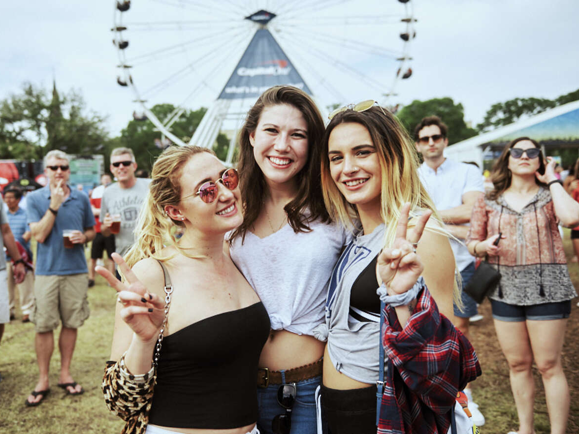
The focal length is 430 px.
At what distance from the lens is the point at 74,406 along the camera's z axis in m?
4.01

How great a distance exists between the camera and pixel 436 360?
53.6 inches

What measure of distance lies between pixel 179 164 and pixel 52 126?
4208 centimetres

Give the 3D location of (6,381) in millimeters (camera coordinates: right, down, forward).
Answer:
(-2983, 1737, 4536)

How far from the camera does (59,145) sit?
37765mm

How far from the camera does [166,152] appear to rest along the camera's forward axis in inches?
73.8

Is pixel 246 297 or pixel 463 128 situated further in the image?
pixel 463 128

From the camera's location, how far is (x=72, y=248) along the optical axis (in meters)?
4.35

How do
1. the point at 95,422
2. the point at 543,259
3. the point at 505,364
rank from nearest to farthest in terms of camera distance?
the point at 543,259
the point at 95,422
the point at 505,364

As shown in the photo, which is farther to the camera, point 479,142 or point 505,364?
point 479,142

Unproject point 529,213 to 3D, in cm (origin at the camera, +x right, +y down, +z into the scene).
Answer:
(167, -2, 301)

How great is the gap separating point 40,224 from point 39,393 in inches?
63.8

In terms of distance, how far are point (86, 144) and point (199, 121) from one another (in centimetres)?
2170

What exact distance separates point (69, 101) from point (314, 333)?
44111 mm

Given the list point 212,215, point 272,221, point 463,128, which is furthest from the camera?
point 463,128

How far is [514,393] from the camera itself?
10.1ft

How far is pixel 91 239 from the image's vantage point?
4.68 metres

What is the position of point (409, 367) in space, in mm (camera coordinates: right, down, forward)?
(385, 483, 1380)

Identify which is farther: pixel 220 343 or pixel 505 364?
pixel 505 364

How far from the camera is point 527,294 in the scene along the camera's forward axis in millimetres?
2885

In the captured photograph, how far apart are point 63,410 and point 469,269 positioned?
396cm

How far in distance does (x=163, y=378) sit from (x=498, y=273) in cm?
244

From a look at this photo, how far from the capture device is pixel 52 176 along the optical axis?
4.39m
